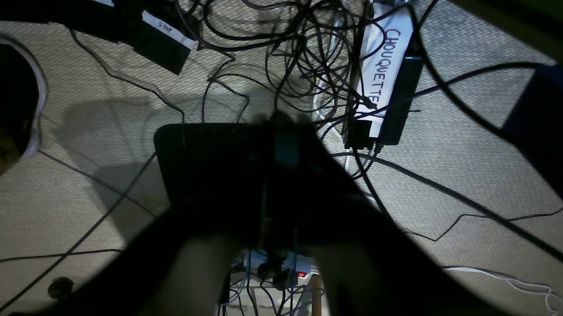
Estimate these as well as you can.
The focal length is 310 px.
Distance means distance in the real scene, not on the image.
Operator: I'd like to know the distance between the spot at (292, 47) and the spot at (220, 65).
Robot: Around 14.5 cm
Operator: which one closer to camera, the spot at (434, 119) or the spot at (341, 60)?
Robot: The spot at (341, 60)
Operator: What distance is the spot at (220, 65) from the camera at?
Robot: Around 60.7 cm
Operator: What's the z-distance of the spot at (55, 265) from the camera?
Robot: Around 103.3 cm
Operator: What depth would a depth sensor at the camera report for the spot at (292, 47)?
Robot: Around 57.3 cm
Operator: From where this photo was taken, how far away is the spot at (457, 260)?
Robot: Around 99.9 cm
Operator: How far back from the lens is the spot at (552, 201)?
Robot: Around 83.2 cm
